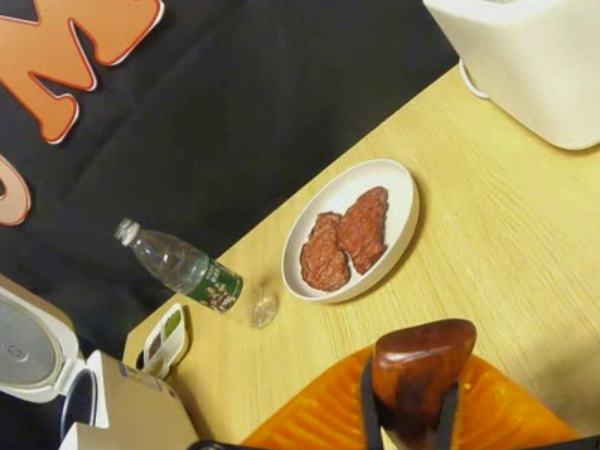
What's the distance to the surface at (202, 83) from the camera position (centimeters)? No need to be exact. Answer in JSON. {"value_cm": 61}
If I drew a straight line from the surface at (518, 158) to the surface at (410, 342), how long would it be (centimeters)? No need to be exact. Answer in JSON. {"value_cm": 31}
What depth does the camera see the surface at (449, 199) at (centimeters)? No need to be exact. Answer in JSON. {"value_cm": 38}
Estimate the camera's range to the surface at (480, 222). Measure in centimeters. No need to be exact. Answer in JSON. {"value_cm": 33}
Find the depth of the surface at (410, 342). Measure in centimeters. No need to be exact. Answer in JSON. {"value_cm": 10}
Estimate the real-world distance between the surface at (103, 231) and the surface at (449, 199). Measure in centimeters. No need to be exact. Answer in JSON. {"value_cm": 73}
